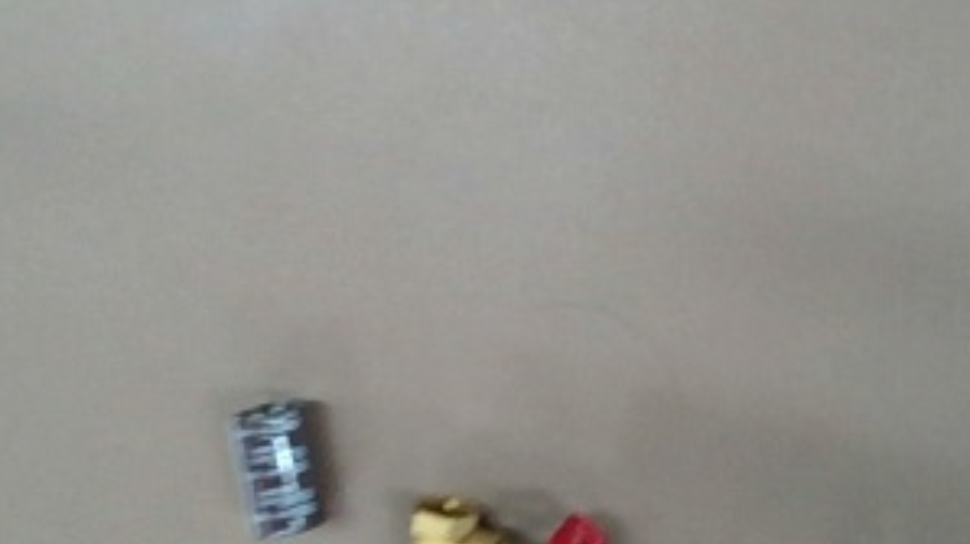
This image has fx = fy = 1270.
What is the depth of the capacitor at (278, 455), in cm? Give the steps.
Actual size ≈ 5.0 cm
Edges: (273, 403), (288, 536)
Apparent size = sqrt((288 - 273)^2 + (536 - 403)^2) = 134 px
Depth = focal length * actual size / apparent size = 1270 * 5.0 / 134 = 47.4 cm
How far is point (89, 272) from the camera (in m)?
0.503
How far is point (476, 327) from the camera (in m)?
0.486
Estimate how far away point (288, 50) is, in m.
0.486
